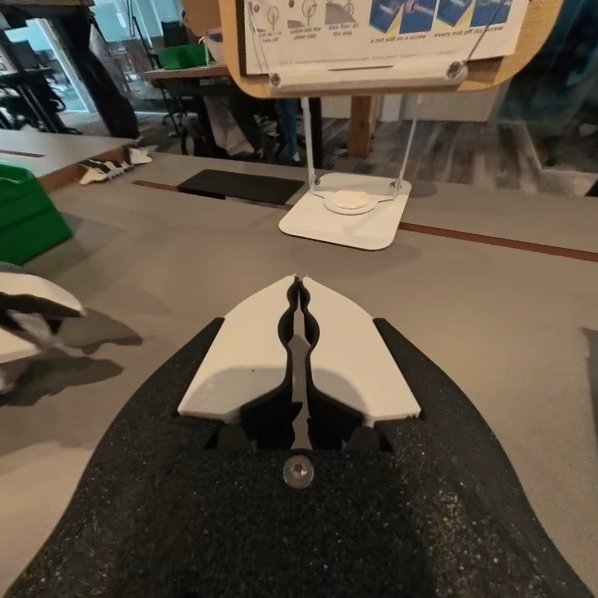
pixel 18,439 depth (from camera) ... 0.2 m.
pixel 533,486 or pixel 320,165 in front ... Pixel 533,486.
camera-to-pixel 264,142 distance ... 2.1 m.
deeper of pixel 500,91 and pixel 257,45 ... Pixel 500,91.
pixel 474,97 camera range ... 2.7 m.
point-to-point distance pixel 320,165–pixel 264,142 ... 0.5 m.
